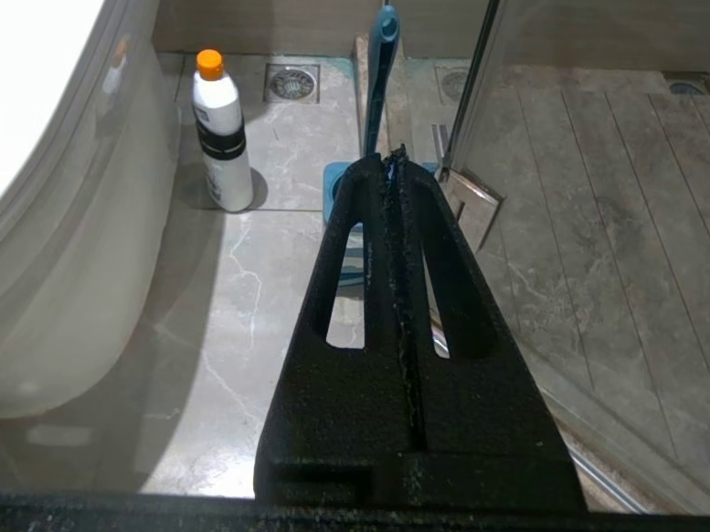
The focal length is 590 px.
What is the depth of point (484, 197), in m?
0.539
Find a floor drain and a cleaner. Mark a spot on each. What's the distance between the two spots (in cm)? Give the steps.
Floor drain: at (291, 82), depth ≈ 107.2 cm
Cleaner: at (214, 90), depth ≈ 72.6 cm
Gap in the image plane ≈ 11.1 cm
Depth gap = 107.2 - 72.6 = 34.6 cm
Total distance = √(gap in the image plane² + depth gap²) = √(11.1² + 34.6²) = 36.3 cm
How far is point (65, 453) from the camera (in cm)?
68.7
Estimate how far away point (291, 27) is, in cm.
106.6
